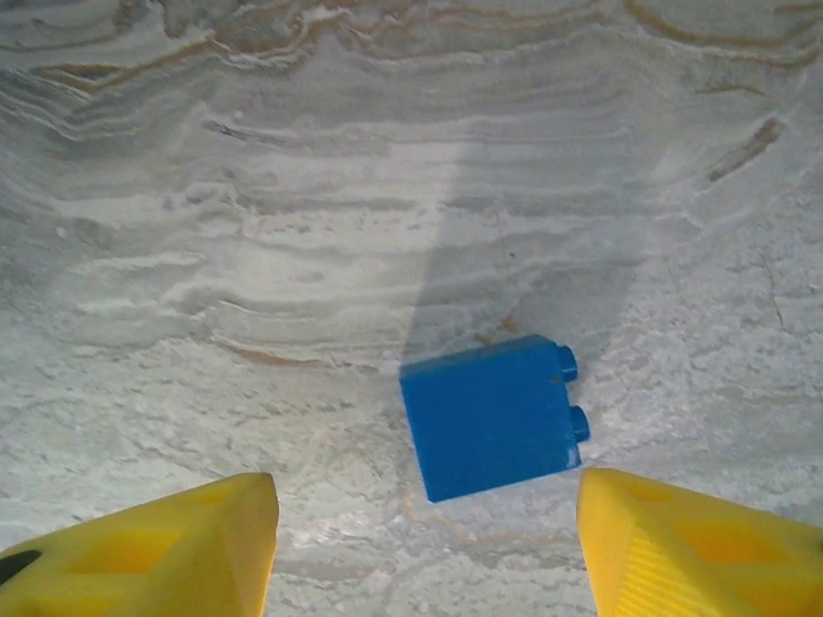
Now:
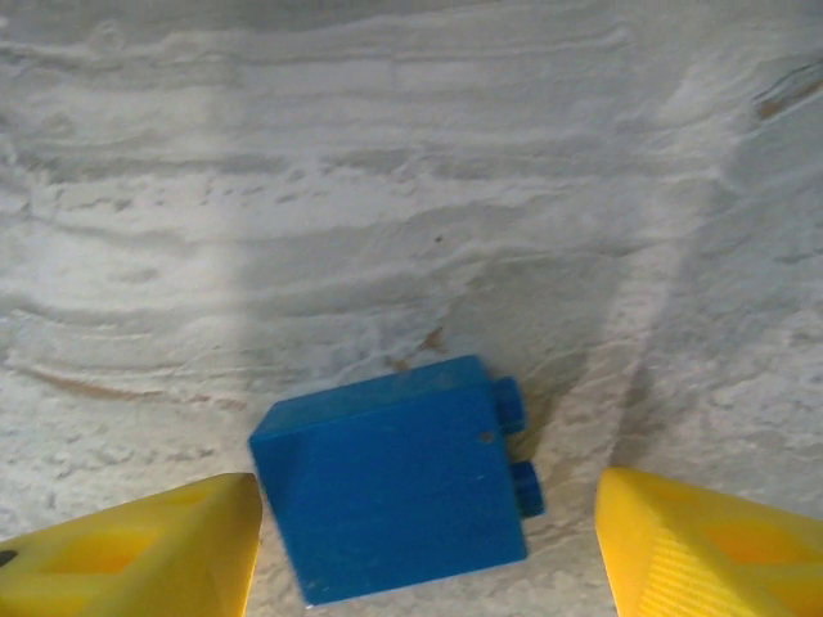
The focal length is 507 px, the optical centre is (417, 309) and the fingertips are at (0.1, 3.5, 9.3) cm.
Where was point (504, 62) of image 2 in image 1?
[554, 145]
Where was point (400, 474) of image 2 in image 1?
[496, 406]
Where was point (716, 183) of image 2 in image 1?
[686, 220]
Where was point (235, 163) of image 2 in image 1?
[381, 204]
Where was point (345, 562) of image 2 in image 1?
[454, 470]
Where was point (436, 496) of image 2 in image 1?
[519, 421]
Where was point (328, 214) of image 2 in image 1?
[441, 237]
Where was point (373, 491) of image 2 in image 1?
[477, 418]
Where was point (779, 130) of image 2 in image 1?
[723, 188]
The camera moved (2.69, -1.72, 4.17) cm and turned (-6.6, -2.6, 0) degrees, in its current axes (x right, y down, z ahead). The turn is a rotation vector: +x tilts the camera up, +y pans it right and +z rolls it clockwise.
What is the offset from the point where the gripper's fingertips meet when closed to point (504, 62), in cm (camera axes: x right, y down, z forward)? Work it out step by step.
In image 1: (554, 145)
Lens distortion: small
Without the rotation = (554, 145) rotated by (6.6, 2.6, 0) degrees = (586, 75)
Disparity in x = 586 - 504 = 82 px
Pixels from centre = 586 - 417 = 169 px
Depth = (focal length * move right - pixels from centre * move ahead) / disparity = (507 * 2.69 - 169 * 4.17) / 82 = (1363.83 - 704.73) / 82 = 659.1 / 82 = 8.0 cm
Right of the camera = (x - centre x) * depth / focal length = (504 - 417) * 8.0 / 507 = 1.4 cm
Down from the camera = (y - centre y) * depth / focal length = (62 - 309) * 8.0 / 507 = -3.9 cm
Offset = (right, down, depth) - fingertips = (1.4, -3.9, 8.0) - (0.1, 3.5, 9.3) = (1.3, -7.4, -1.3) cm
Would closing now pinch that exact spot? no
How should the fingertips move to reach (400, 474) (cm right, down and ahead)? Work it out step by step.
In image 1: (496, 406)
Lens distortion: small
Without the rotation = (496, 406) rotated by (6.6, 2.6, 0) degrees = (518, 347)
Disparity in y = 347 - 474 = -127 px
Pixels from centre = 347 - 309 = 38 px
Depth = (focal length * move down - pixels from centre * move ahead) / disparity = (507 * (-1.72) - 38 * 4.17) / (-127) = (-872.04 - 158.46) / (-127) = -1030.5 / (-127) = 8.1 cm
Right of the camera = (x - centre x) * depth / focal length = (400 - 417) * 8.1 / 507 = -0.3 cm
Down from the camera = (y - centre y) * depth / focal length = (474 - 309) * 8.1 / 507 = 2.6 cm
Offset = (right, down, depth) - fingertips = (-0.3, 2.6, 8.1) - (0.1, 3.5, 9.3) = (-0.4, -0.9, -1.2) cm
Would closing now pinch that exact spot? maybe
